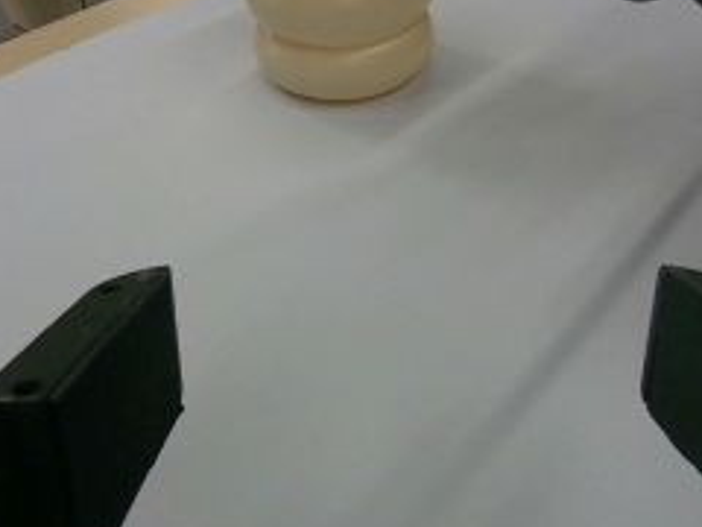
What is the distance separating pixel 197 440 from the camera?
0.21 metres

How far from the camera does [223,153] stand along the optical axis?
12.85 inches

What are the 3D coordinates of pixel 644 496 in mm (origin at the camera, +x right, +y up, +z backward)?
(89, -71, -191)

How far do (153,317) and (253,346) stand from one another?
151 millimetres

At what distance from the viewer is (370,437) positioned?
21.0 cm

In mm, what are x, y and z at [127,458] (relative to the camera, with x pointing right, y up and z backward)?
(-29, -25, -82)

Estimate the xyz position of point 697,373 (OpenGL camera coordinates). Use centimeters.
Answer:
(4.9, -1.6, -8.9)

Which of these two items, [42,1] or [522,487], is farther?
[42,1]

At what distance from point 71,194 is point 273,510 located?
19.4cm

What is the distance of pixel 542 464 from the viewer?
200 millimetres

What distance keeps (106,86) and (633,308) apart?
317mm

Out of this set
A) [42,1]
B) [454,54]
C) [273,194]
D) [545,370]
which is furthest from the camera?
[42,1]

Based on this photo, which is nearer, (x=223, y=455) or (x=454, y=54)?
(x=223, y=455)

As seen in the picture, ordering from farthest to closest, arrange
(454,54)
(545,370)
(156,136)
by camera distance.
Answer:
(454,54), (156,136), (545,370)

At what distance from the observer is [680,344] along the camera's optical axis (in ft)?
0.30

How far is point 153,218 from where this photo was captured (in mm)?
295

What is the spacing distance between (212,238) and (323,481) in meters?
0.13

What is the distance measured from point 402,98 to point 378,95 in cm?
1.5

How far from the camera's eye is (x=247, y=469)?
0.20m

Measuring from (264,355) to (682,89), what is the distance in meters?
0.28

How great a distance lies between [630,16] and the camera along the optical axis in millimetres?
415

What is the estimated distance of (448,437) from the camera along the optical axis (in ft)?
0.68
